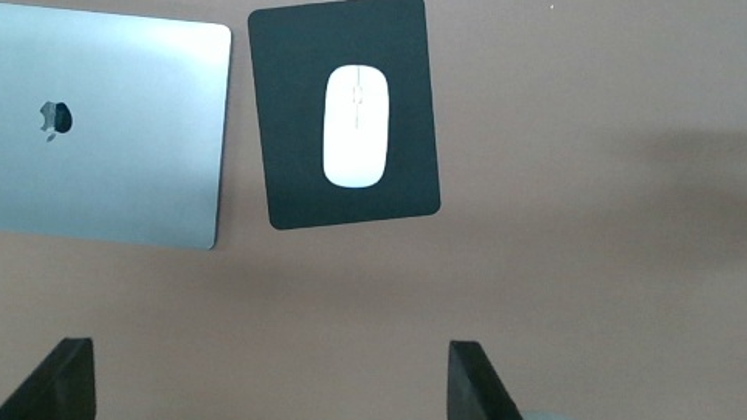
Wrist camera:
> If the image were flipped left-to-right, on which side of the mouse would the silver laptop be, left or right?
A: left
B: right
B
> Tap the mouse on its side nearest the silver laptop. Does it scoot right or left as the camera sees it?
A: left
B: right
B
> Would a computed width ratio of the mouse over the silver laptop above one be a mistake?
A: no
B: yes
B
> Suppose a gap were cut just big enough for the mouse to drop through. Could the silver laptop be dropped through it?
A: yes
B: no
B
